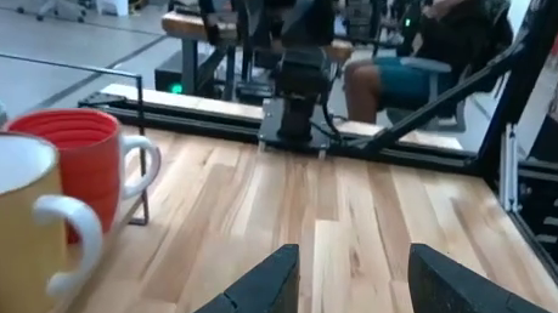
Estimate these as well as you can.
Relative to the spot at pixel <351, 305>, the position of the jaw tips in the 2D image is higher.
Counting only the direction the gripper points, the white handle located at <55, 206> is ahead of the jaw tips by 0.134m.
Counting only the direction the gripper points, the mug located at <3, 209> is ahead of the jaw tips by 0.120m.
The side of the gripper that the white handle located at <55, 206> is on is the left.
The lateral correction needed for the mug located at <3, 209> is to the left.
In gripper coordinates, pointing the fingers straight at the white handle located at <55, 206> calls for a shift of 0.182m left and 0.037m down.
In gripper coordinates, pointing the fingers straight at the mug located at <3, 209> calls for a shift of 0.203m left and 0.033m down.
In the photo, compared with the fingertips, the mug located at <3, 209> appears higher.
